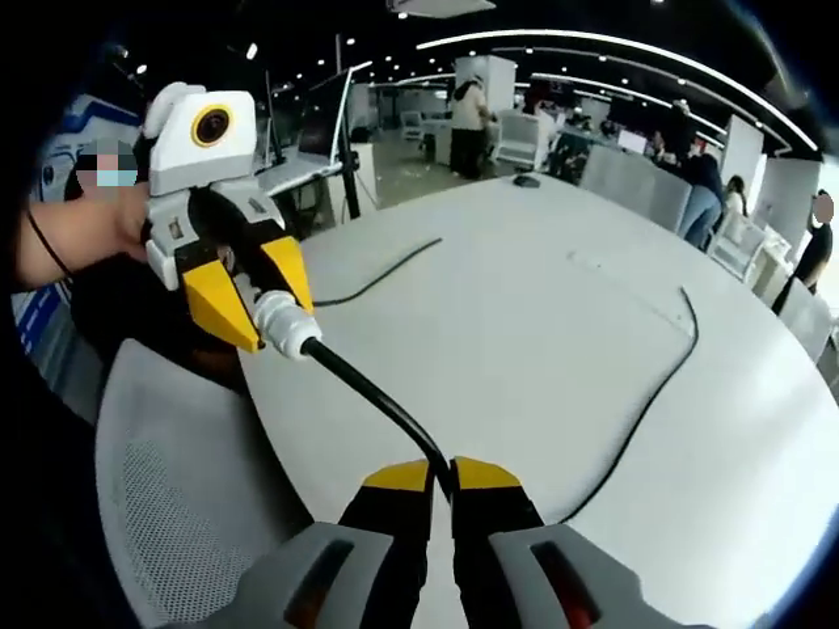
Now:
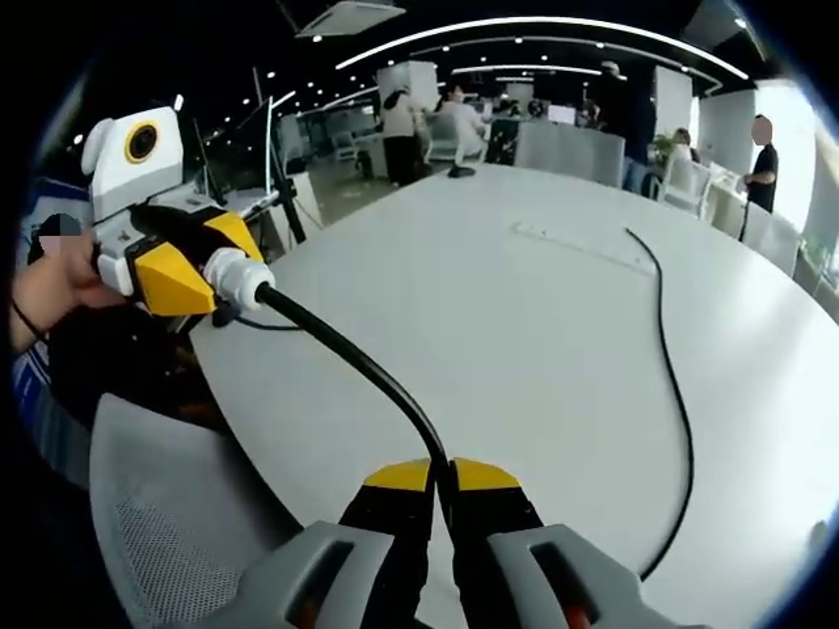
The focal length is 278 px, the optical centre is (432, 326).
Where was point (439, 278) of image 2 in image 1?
[488, 291]
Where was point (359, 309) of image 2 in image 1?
[403, 305]
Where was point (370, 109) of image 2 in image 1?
[443, 94]
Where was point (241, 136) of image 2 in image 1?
[311, 96]
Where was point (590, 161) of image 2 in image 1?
[650, 195]
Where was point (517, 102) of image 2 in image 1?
[589, 119]
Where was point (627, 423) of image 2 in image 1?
[627, 480]
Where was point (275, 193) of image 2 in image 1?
[338, 164]
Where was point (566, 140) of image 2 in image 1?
[632, 170]
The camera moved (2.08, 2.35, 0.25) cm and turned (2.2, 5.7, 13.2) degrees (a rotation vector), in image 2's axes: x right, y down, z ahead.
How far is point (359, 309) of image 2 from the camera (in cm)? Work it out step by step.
In image 1: (403, 305)
Lens distortion: small
With the camera's turn undone = (403, 305) rotated by (-2.2, -5.7, -13.2) degrees = (372, 326)
Parallax in y = 326 − 309 = 17 px
Pixels from centre = 326 − 326 = 0 px
Depth = (focal length × move down − pixels from centre × move ahead) / parallax = (278 × 2.35 − 0 × 0.25) / 17 = (653.3 − 0) / 17 = 653.3 / 17 = 38.4 cm
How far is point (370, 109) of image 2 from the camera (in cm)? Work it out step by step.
In image 1: (443, 94)
Lens distortion: too large to triangulate
Estimated depth ≈ 412.5 cm
